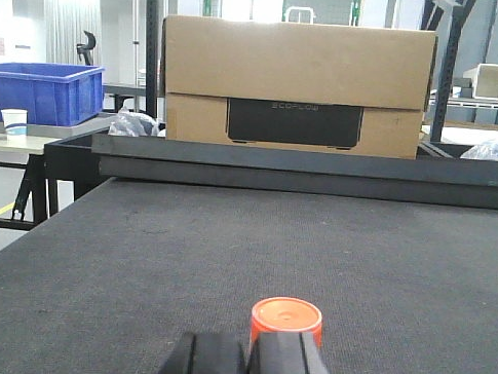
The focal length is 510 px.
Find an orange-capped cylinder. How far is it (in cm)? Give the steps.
Pixel: (285, 321)
Opposite edges: (250, 319), (321, 322)
Apparent size = sqrt((321 - 250)**2 + (322 - 319)**2) = 71 px
Physical size ~ 4.4 cm
Distance = focal length * physical size / apparent size = 510 * 4.4 / 71 = 31.6 cm
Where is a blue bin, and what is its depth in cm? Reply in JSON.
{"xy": [35, 89], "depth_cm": 148.0}
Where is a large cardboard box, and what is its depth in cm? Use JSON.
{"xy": [296, 83], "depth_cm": 88.6}
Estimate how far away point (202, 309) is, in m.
0.489
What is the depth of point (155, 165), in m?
0.927
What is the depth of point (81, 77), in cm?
159.5
